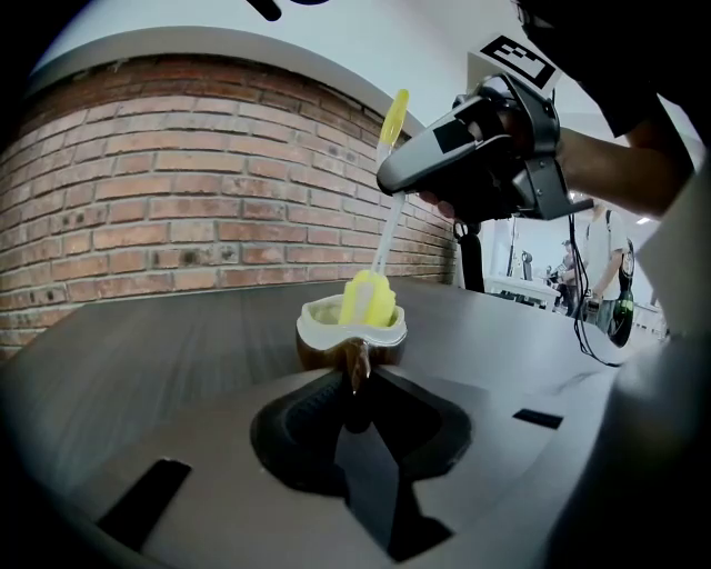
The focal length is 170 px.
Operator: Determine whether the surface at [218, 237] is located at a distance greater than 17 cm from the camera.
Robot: yes
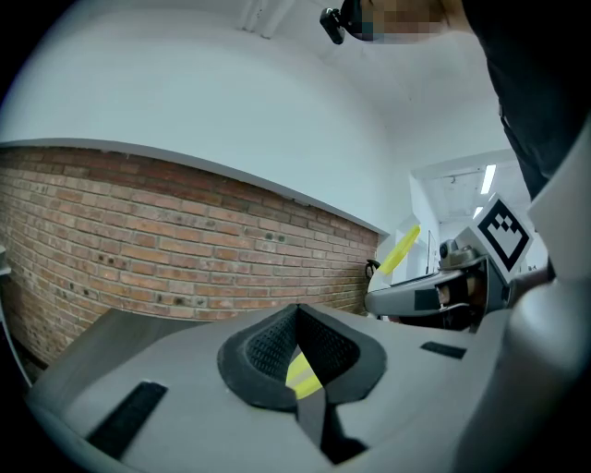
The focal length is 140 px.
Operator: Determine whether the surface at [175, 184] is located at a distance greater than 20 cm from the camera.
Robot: yes
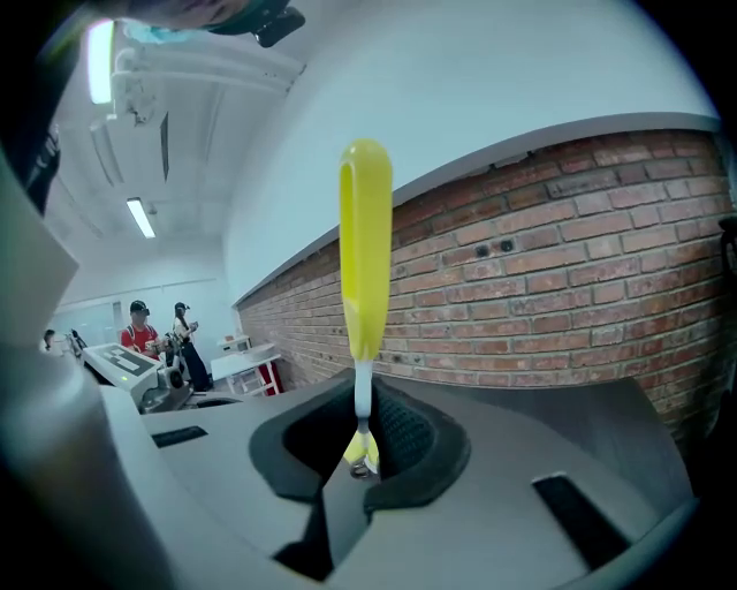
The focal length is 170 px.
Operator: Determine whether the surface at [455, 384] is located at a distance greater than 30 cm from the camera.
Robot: yes
